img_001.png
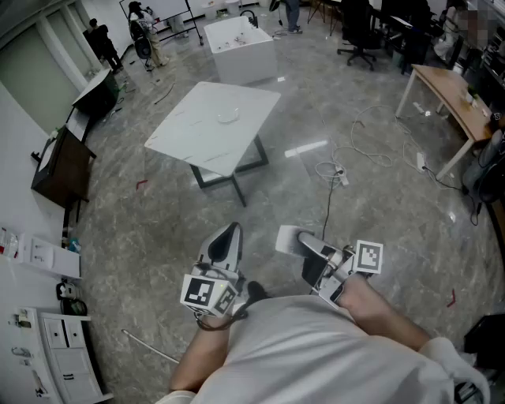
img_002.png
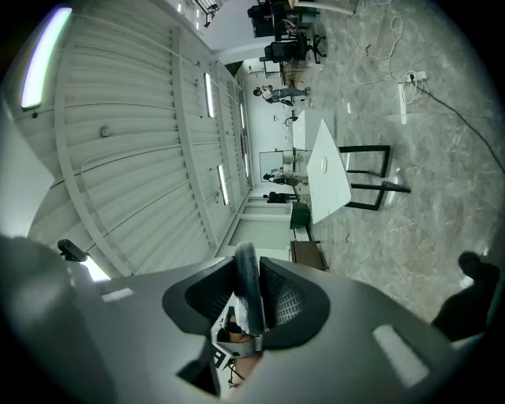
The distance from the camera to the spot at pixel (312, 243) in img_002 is 2.78 m.
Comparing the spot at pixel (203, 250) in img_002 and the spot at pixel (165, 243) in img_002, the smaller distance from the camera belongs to the spot at pixel (165, 243) in img_002.
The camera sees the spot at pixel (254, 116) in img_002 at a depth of 5.14 m.
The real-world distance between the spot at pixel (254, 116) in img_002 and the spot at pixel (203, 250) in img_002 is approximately 6.04 m.
